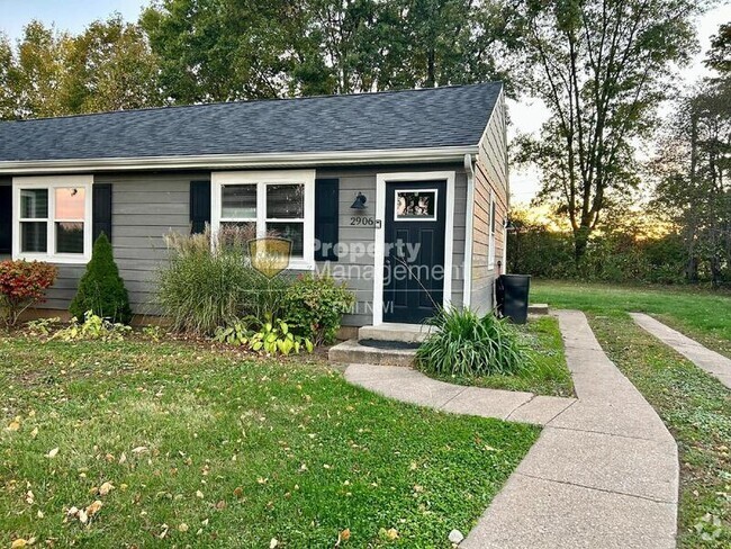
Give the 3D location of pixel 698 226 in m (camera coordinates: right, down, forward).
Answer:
(11.71, -1.68, 16.41)

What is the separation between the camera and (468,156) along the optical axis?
217 inches

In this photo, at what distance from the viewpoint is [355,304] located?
6.43 m

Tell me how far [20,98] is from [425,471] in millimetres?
30368

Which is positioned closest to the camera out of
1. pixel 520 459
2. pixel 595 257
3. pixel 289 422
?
pixel 520 459

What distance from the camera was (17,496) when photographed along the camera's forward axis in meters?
2.38

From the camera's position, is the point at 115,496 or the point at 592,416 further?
the point at 592,416

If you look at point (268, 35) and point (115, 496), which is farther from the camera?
point (268, 35)

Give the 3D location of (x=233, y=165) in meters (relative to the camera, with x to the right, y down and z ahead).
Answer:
(-1.88, -1.55, 6.66)

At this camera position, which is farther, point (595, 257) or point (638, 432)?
point (595, 257)

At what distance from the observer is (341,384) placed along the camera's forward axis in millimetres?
4348

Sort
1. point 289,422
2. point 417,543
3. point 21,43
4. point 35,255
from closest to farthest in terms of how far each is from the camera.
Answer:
point 417,543 < point 289,422 < point 35,255 < point 21,43

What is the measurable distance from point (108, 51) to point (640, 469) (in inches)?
1138

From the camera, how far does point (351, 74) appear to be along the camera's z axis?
20609mm

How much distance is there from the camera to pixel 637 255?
1864 cm

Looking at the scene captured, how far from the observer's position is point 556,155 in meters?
22.2

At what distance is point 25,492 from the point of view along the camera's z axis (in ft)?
7.95

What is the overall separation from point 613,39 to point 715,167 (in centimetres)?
741

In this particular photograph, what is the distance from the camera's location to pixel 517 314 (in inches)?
325

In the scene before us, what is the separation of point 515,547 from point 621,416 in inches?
83.3

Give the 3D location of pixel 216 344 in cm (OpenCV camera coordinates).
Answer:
(-188, 89, 591)

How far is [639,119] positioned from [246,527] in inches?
925

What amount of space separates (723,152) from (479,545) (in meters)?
20.4
